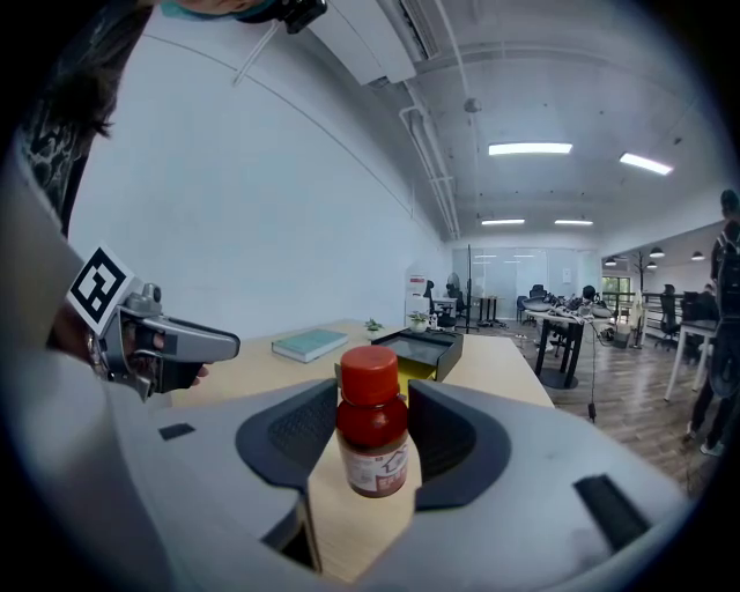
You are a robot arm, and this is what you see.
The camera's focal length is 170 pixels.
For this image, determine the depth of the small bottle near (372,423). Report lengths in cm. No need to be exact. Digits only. 9
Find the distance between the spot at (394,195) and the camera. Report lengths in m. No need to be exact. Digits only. 2.17
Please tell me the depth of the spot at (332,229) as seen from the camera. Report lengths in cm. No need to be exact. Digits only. 119
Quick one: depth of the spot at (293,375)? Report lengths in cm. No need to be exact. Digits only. 42
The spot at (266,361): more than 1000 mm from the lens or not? Nope.
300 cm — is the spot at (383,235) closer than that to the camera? Yep.
